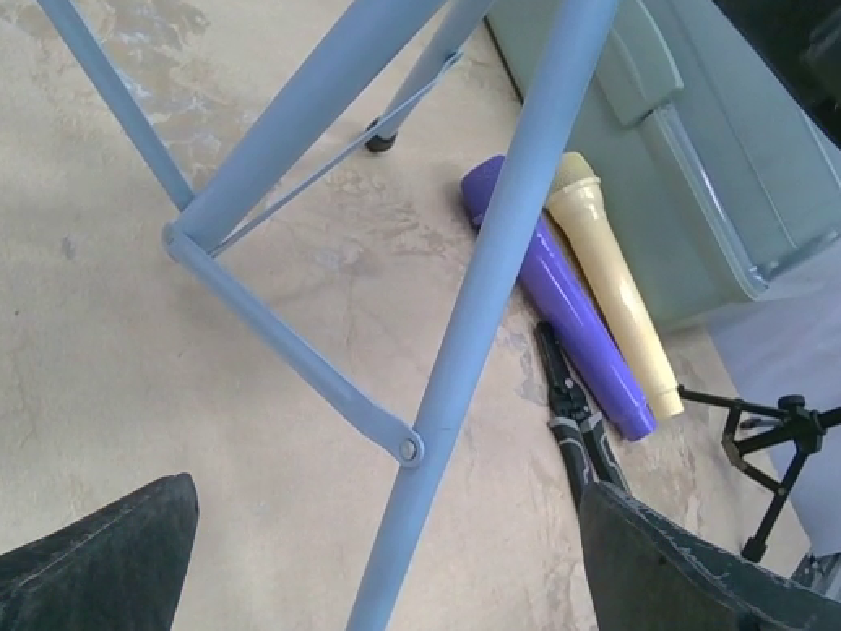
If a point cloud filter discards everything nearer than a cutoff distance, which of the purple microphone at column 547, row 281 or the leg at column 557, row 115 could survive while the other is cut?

The purple microphone.

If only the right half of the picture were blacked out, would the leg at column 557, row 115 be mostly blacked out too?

Yes.

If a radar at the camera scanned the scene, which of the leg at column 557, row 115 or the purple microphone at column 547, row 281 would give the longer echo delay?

The purple microphone.

